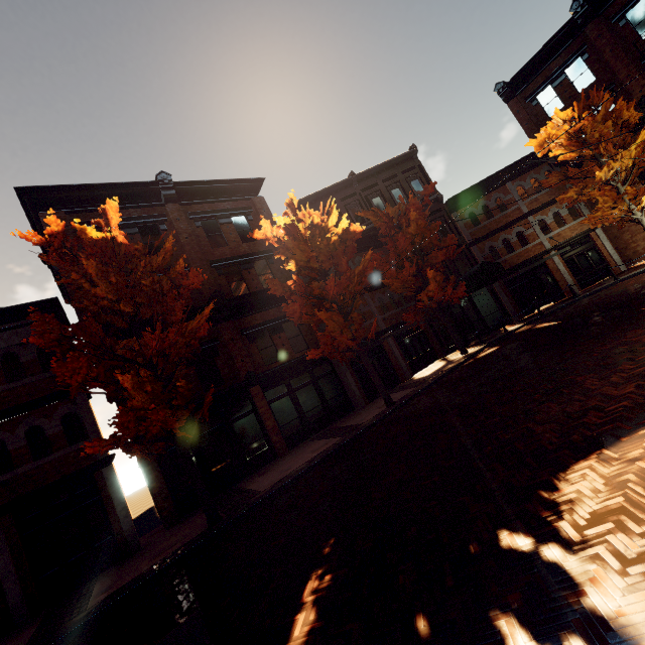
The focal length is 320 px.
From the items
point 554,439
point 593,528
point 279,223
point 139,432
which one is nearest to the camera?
point 593,528

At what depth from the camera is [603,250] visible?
829 inches

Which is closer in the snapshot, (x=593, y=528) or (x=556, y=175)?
(x=593, y=528)

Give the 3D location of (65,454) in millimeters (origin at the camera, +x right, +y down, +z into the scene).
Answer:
(-8870, 4531, 11109)

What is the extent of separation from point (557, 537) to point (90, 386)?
11.0 metres

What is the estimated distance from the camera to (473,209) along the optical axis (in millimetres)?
22891

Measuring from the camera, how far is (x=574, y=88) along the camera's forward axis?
67.5 ft

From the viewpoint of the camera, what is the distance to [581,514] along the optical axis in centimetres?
378

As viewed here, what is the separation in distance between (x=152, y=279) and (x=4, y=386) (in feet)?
21.2

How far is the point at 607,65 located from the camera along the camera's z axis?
19172mm

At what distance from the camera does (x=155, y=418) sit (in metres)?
8.93

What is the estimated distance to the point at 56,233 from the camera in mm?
8281

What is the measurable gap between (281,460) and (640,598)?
13167 mm

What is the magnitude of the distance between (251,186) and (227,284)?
6.85m

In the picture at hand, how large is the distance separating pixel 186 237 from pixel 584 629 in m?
18.0

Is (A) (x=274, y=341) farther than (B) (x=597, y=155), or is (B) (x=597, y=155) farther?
(B) (x=597, y=155)

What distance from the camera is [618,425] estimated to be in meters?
5.11

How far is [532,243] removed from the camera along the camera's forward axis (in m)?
21.9

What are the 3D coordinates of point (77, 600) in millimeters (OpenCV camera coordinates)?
(-6961, 7876, 9148)

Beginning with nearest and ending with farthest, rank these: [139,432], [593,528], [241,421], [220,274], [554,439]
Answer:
[593,528], [554,439], [139,432], [241,421], [220,274]

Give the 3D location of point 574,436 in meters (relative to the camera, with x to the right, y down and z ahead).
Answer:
(4.21, 1.91, 5.38)

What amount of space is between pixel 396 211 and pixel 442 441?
51.2 ft

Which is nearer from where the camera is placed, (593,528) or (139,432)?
(593,528)
